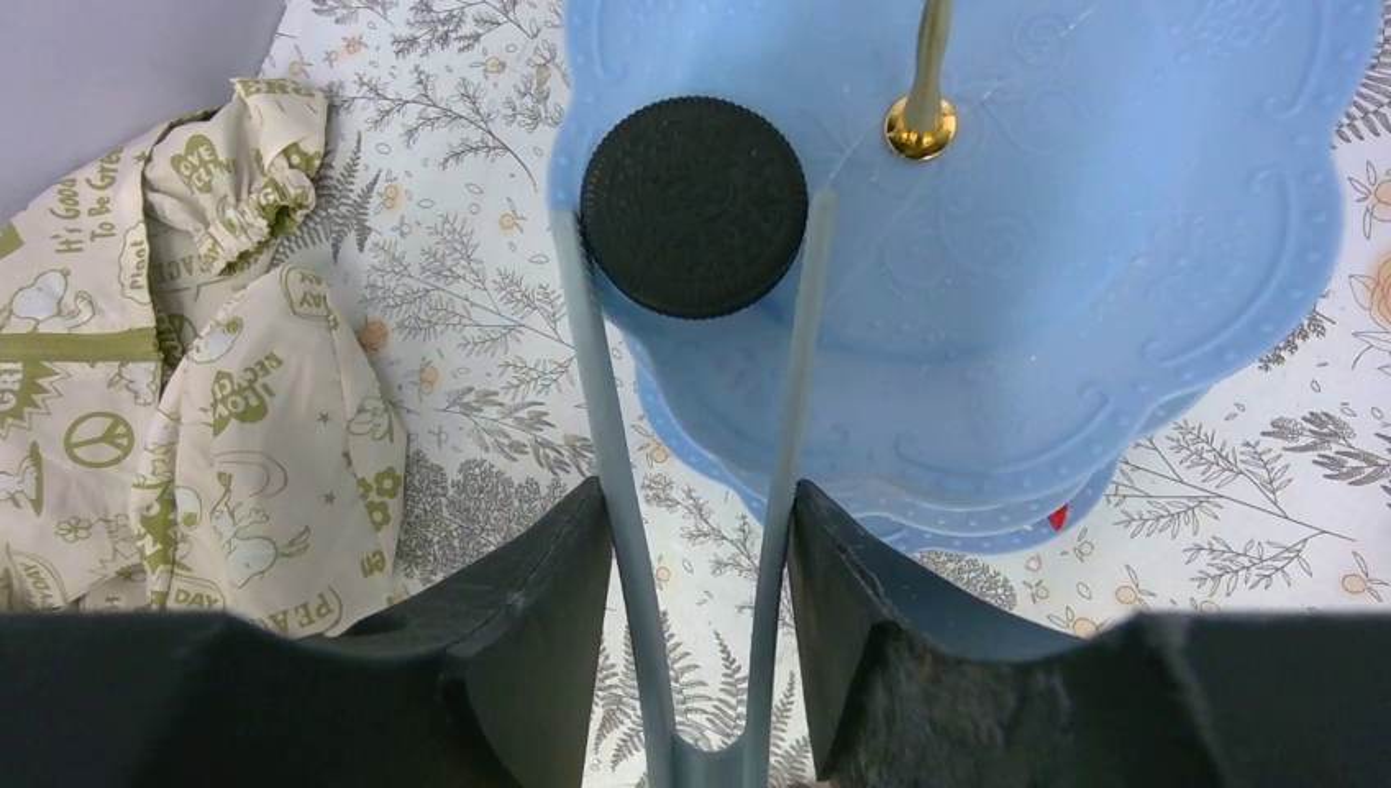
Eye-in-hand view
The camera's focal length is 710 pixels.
Can I get the width of the black cookie? Tell me briefly.
Answer: Roughly 4.1 cm.
Let me know the depth of the black cookie. Answer in a sentence.
Answer: The black cookie sits about 12.9 cm away.
